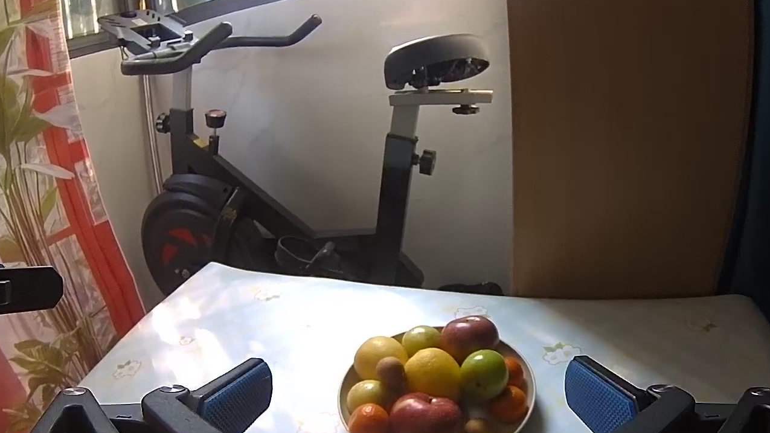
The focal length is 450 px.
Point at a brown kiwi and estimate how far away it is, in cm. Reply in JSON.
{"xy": [392, 370], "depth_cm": 42.3}
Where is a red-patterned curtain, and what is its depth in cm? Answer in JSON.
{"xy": [48, 134], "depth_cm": 66.7}
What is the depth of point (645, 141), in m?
0.498
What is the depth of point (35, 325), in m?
0.658
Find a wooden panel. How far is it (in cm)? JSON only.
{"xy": [621, 74], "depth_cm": 46.6}
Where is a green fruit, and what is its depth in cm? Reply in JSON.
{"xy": [484, 373], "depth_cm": 41.0}
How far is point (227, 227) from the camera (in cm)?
105.8
